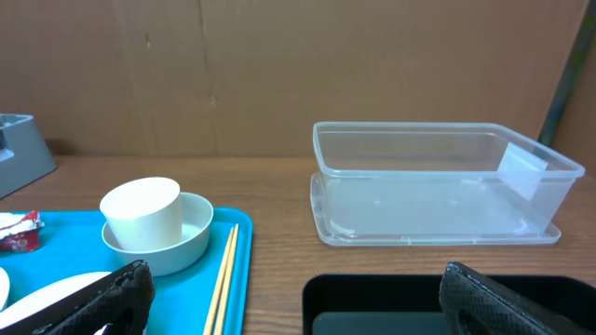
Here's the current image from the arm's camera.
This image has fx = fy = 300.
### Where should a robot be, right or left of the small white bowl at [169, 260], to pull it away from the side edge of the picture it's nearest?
right

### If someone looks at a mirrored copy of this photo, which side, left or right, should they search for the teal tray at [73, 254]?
right

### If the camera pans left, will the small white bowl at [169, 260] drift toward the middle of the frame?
yes

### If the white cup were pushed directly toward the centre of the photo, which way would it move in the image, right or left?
right

